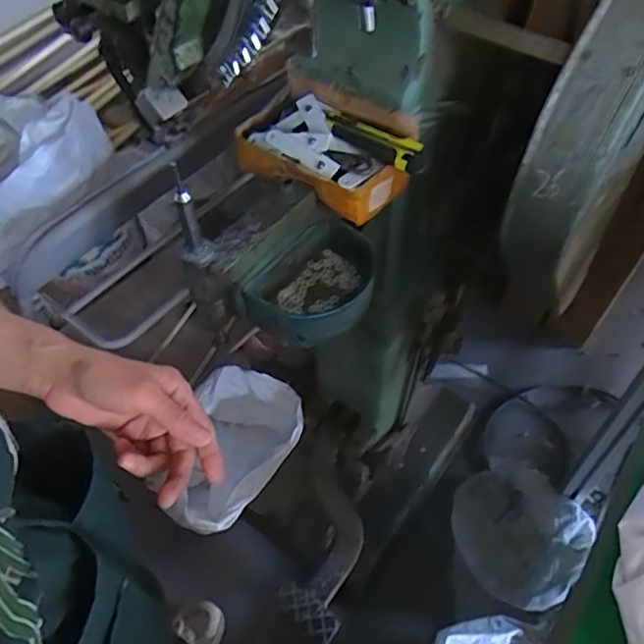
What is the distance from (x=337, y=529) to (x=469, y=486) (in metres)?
0.352

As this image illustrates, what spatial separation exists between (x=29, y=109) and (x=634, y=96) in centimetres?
79.3

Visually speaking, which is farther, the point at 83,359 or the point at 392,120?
the point at 392,120

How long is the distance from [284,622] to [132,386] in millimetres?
984

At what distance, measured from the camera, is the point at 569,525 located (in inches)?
46.20

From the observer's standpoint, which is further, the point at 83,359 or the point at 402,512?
the point at 402,512

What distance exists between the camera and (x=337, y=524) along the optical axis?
1.227 metres

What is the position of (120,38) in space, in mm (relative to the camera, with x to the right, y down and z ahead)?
(-143, -200, 422)

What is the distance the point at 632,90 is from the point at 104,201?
0.606 m

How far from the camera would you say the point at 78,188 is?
0.822m

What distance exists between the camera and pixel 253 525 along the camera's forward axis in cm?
132.0

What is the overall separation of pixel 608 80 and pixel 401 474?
0.967 m

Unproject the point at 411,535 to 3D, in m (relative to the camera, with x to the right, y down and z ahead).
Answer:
(0.208, 0.495, 1.384)

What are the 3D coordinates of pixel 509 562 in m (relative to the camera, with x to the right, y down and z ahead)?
(0.394, 0.503, 1.249)

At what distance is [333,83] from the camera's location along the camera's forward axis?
684 mm

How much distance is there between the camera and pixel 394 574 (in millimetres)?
1264

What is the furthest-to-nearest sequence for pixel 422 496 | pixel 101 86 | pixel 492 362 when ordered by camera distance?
pixel 492 362
pixel 422 496
pixel 101 86

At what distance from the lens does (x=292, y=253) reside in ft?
2.302

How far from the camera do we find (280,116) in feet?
2.398

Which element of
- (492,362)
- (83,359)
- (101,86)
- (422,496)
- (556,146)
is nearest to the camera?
(83,359)

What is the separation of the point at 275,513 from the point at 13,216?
32.70 inches

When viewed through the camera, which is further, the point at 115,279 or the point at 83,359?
the point at 115,279

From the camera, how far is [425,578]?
1.297m
